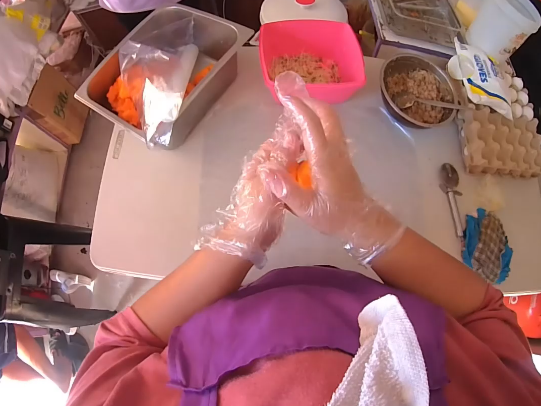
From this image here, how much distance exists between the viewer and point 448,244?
61.4cm

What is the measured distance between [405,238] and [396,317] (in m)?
0.158

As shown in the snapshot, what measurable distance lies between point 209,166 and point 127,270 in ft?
0.957

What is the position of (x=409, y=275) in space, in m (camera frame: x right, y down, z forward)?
(0.144, 0.072, 0.289)

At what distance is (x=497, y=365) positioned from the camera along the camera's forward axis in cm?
17.0

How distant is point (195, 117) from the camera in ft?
2.091

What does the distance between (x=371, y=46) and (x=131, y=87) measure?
2.330 ft

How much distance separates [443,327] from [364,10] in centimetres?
113.6

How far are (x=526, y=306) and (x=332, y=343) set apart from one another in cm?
131.7

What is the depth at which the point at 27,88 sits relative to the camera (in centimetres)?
96.8

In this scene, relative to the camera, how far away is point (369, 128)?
2.313 feet

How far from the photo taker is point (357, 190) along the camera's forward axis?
28.9 cm

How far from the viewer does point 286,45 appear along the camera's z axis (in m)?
0.687

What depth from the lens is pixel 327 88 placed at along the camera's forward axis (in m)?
0.642

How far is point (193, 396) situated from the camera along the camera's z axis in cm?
17.3

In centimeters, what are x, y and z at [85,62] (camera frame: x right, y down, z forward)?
(-105.5, -83.5, 143.0)

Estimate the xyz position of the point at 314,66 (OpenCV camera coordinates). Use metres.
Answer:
(0.110, -0.334, 0.701)
